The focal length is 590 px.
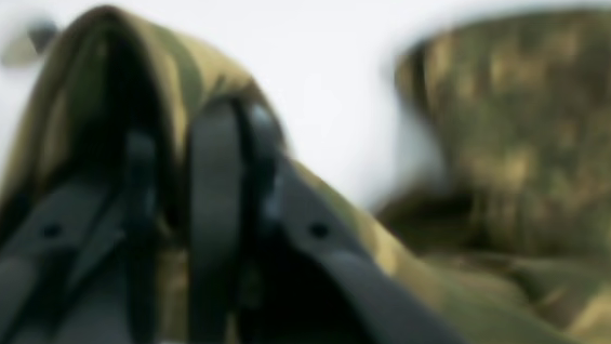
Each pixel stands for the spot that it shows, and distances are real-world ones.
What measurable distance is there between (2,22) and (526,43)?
0.42 meters

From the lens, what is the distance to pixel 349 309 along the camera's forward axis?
74mm

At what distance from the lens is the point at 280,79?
17.52 inches

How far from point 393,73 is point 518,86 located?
0.265 feet

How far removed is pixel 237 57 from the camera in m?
0.46

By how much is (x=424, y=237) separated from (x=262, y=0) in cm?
24.2

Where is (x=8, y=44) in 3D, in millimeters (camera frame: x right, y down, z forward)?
(-258, -111, 474)

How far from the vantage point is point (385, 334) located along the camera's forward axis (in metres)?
0.07

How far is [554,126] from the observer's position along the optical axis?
0.40 m

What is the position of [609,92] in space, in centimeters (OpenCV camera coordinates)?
(18.1, -4.9, 40.0)

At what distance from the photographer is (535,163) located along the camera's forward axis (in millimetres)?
379

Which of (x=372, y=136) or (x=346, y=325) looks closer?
(x=346, y=325)

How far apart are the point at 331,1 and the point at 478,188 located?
19.9cm

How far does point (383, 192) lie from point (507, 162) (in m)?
0.07

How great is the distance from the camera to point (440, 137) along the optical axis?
40.7cm

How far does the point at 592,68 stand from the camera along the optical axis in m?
0.41

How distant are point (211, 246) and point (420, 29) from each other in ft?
1.29

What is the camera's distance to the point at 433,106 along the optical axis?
16.41 inches

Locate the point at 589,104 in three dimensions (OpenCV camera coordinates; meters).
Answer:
(0.170, -0.042, 0.400)
